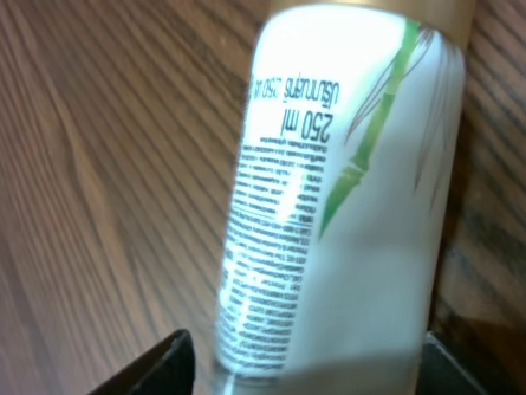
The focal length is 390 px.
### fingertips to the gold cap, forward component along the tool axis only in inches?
1.8

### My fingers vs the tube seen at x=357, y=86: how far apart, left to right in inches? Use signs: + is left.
-0.4

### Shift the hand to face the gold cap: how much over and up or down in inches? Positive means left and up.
-1.6, +2.9

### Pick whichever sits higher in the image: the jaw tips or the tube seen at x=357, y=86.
the tube seen at x=357, y=86

